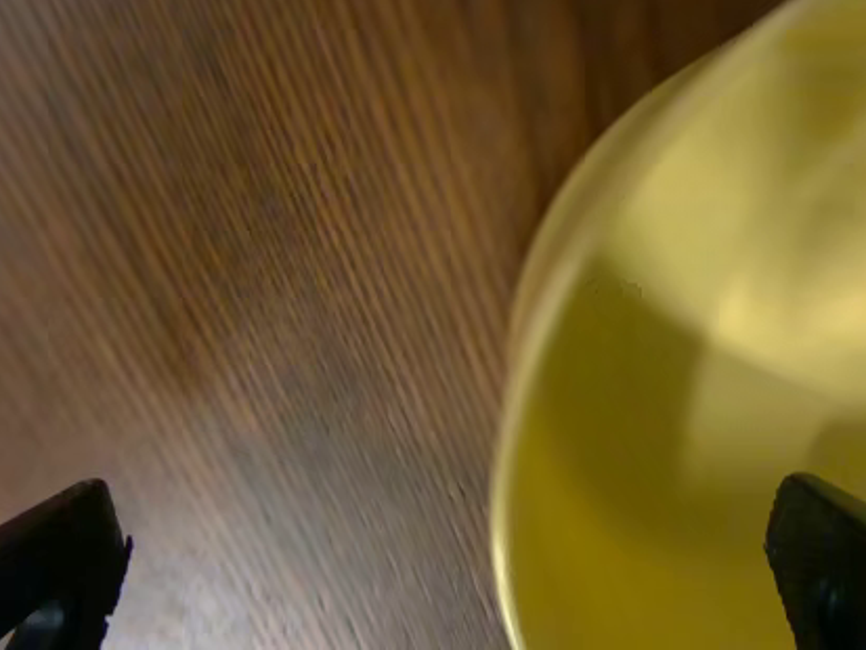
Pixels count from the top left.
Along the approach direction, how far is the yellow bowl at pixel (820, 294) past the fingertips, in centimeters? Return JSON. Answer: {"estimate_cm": 3.3}
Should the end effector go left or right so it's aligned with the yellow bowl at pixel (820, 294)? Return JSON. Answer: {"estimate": "right"}
